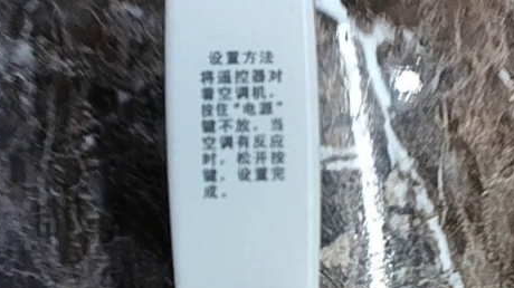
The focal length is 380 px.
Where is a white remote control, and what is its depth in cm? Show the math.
Position in the image: (240, 39)
Endpoints: (168, 180), (318, 177)
Size in pixels = sqrt((318 - 168)^2 + (180 - 177)^2) = 150 px
Real size ≈ 2.7 cm
Distance = focal length * real size / size in pixels = 380 * 2.7 / 150 = 6.8 cm
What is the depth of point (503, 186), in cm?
14.5
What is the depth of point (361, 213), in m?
0.141
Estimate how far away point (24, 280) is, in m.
0.132
